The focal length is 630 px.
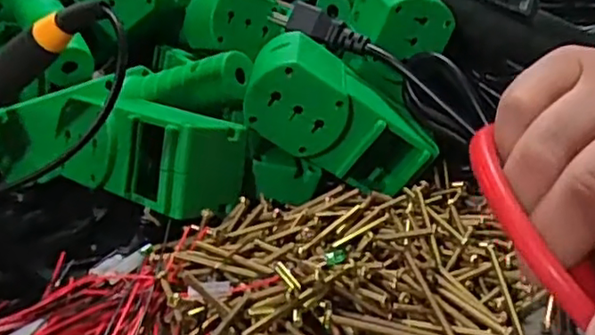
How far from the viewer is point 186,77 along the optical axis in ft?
1.33

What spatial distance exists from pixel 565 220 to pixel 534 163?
0.02m

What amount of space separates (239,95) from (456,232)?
0.530 feet

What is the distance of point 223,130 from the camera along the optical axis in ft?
1.12

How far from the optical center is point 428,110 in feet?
1.25

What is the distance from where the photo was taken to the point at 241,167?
353 millimetres

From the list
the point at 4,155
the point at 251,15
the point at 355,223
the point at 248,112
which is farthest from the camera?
the point at 251,15

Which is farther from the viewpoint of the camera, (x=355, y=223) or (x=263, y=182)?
(x=263, y=182)

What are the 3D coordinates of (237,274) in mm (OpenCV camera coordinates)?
(-27, 48, 287)

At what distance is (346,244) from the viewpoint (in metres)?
0.30

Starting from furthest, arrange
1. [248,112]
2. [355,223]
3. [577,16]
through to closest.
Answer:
[577,16]
[248,112]
[355,223]

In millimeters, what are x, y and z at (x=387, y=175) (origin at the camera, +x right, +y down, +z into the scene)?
(59, 5, 413)

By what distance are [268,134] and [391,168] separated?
9.5 centimetres

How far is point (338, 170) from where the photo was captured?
15.01 inches

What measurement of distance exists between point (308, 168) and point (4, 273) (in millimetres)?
170

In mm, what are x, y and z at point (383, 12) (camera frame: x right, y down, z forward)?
(53, -96, 383)

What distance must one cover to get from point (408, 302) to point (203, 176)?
0.13 meters

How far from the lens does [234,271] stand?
0.944 feet

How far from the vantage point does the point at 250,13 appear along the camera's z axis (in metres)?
0.47

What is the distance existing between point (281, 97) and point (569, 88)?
184 mm

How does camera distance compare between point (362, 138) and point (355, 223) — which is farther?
point (362, 138)

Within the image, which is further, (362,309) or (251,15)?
(251,15)

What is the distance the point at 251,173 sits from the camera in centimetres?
36.3
